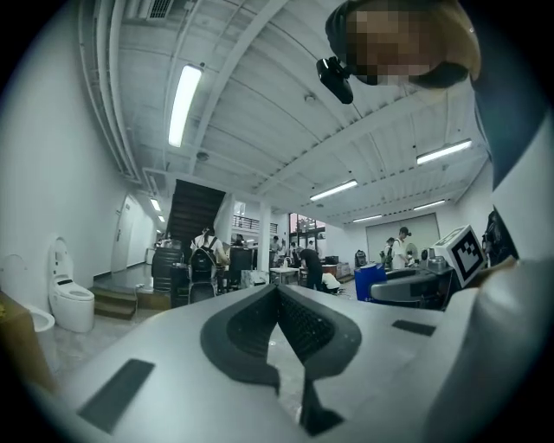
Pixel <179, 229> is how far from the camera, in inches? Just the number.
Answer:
141
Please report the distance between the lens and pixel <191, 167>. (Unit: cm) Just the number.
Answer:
230
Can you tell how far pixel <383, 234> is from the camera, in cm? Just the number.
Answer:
493
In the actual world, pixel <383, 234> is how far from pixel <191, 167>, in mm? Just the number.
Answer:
7295
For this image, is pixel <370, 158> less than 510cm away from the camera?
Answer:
yes
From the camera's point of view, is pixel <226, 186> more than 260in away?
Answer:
no
